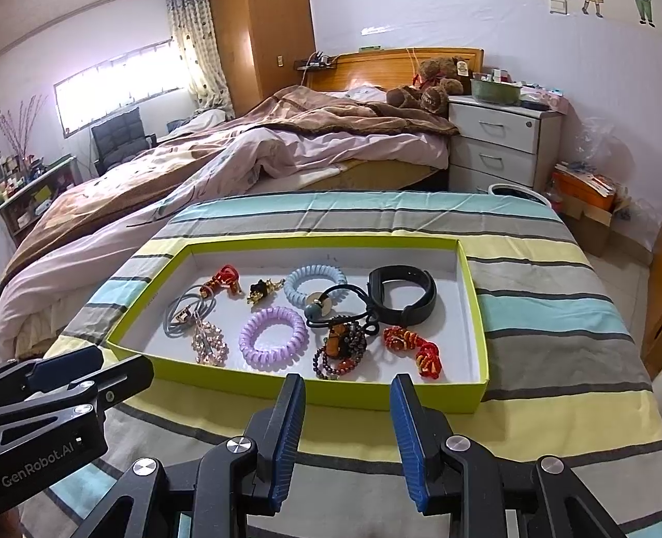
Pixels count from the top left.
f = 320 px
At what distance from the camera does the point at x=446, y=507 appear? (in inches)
2.3
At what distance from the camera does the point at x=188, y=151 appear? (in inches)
49.4
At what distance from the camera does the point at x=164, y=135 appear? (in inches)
95.1
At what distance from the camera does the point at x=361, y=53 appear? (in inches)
70.0
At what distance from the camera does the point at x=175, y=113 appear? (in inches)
94.7
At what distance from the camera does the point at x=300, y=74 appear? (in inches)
86.7
